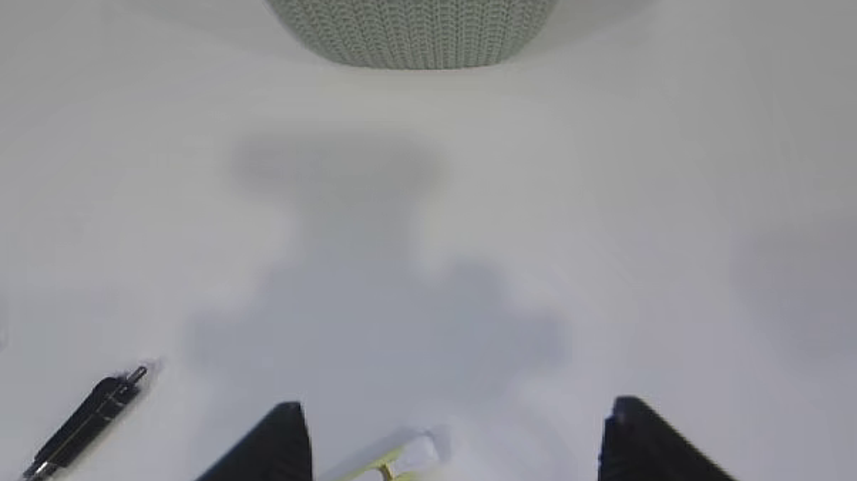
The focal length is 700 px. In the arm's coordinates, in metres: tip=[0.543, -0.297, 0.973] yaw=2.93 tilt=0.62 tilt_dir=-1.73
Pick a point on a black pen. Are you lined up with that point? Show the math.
Black pen: pixel (108, 399)
Spot straight below the gripper: (460, 412)
Offset right in the picture ≈ -0.151 m
Offset up in the picture ≈ 0.008 m
Picture right, in the arm's axes = (cos(yaw), sin(yaw)) = (cos(2.93), sin(2.93)) = (-0.978, 0.210)
Picture up, in the arm's axes = (-sin(yaw), cos(yaw)) = (-0.210, -0.978)
Move = offset right × picture right + offset up × picture up = -0.151 × (-0.978, 0.210) + 0.008 × (-0.210, -0.978) = (0.146, -0.040) m
Goal = tip + move = (0.543, -0.297) + (0.146, -0.040) = (0.689, -0.337) m
Length of the move = √(0.146² + (-0.040)²) = 0.151 m
Lined up (within 0.02 m)? 0.151 ≥ 0.02, so no
